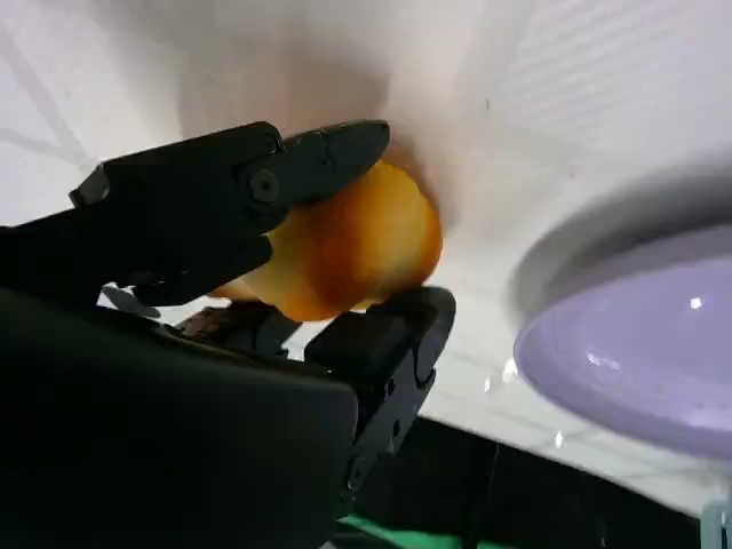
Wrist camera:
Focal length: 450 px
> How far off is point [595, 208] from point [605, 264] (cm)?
2.0
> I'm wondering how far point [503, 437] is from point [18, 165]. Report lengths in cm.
43.2
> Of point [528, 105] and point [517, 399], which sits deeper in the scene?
point [517, 399]
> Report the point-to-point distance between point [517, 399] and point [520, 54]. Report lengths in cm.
27.0
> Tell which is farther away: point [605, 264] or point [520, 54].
point [605, 264]
